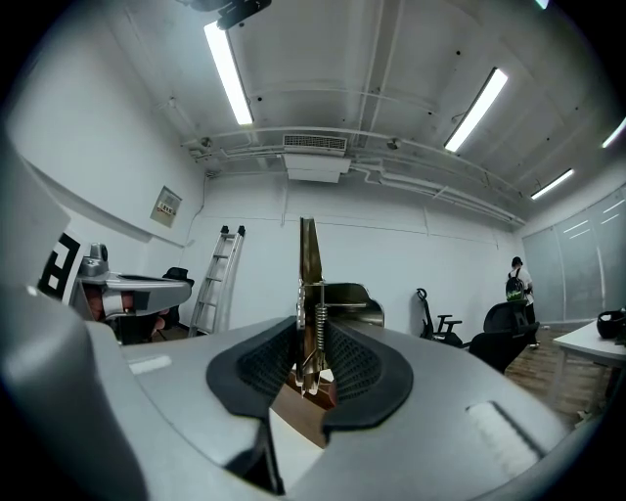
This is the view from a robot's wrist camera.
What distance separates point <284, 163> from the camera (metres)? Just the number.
11.39
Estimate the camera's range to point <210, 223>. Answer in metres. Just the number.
11.06
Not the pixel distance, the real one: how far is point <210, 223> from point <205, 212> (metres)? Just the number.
1.40
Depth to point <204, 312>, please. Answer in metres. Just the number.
8.80
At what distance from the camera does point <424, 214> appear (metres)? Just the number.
11.05
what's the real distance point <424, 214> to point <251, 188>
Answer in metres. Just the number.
15.27
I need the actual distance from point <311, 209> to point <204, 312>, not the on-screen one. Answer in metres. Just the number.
11.00
